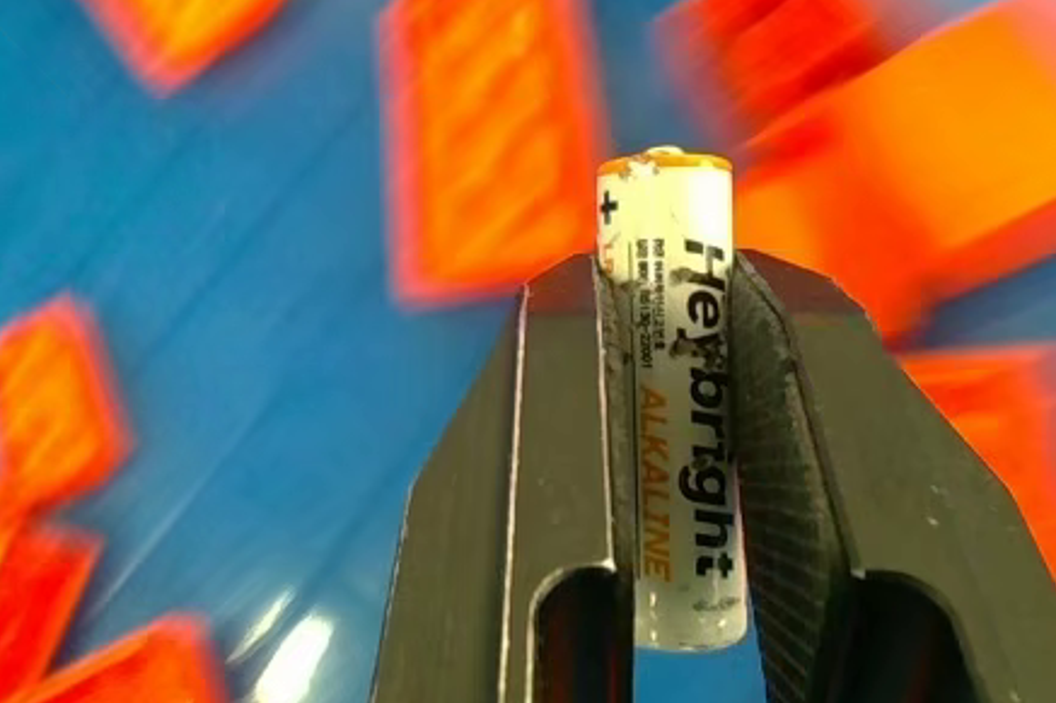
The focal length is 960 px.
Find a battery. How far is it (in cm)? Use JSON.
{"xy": [665, 196], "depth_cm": 9.3}
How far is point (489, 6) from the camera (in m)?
0.194
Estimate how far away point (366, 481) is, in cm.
17.0
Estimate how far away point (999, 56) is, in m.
0.144
